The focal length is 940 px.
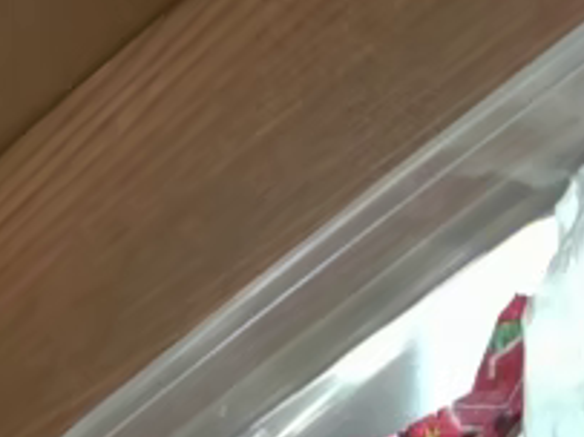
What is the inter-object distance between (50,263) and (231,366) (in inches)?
5.94

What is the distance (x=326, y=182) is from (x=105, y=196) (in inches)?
4.36

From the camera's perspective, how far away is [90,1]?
0.429 metres

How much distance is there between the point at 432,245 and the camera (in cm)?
37.3

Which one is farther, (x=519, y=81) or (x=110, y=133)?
(x=110, y=133)

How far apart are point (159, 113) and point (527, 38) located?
6.67 inches

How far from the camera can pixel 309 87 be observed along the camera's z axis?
1.403 feet

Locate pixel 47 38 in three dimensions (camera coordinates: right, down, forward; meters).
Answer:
(-0.112, -0.081, 0.432)

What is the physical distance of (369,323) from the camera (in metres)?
0.384

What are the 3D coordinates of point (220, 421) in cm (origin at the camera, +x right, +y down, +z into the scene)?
(-3.1, 8.6, 38.8)

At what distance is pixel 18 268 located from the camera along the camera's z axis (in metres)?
0.457

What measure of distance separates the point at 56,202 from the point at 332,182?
0.141m

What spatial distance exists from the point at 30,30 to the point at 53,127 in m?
0.061

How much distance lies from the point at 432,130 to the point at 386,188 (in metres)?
0.119

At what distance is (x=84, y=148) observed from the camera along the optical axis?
1.509 ft

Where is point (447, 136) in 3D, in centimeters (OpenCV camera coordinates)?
(4.7, -2.4, 29.1)

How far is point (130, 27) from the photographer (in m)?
0.458

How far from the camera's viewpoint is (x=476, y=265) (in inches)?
15.09

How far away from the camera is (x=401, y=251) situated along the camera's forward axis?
0.356m
